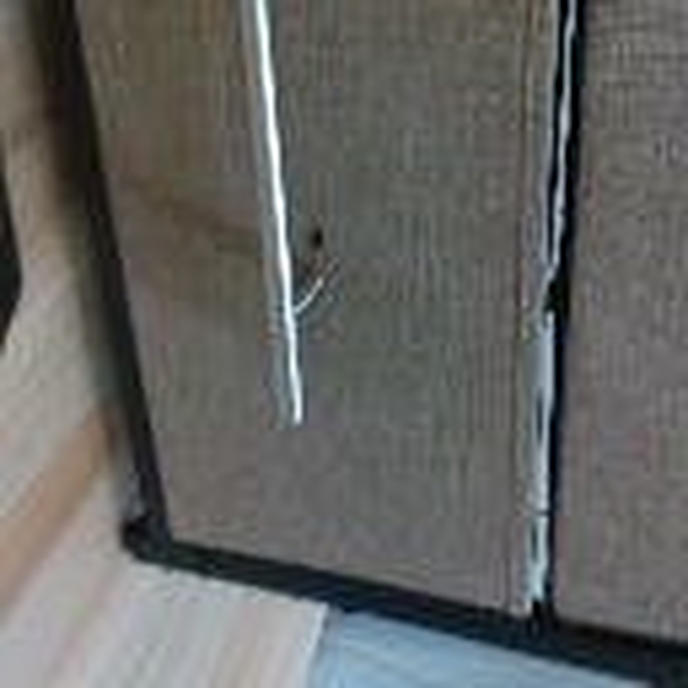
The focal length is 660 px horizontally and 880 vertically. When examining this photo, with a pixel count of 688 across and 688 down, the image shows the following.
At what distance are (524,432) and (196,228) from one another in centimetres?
16.5

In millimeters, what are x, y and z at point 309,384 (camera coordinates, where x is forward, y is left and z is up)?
(319, 17, -15)

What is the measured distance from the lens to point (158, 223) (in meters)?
0.318

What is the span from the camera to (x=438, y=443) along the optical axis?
0.306 m

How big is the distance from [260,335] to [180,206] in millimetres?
59

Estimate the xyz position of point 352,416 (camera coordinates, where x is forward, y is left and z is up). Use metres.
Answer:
(0.317, -0.003, -0.027)

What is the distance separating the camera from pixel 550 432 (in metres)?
0.292

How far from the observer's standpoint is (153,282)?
331 mm

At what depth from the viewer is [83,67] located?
0.305m

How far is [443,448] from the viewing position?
1.004ft

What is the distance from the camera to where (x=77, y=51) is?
0.303 metres

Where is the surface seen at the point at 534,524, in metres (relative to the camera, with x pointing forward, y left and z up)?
(0.306, -0.087, -0.062)

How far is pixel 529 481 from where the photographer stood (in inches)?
11.75

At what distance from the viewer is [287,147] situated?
284 millimetres

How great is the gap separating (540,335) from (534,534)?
7.6 centimetres
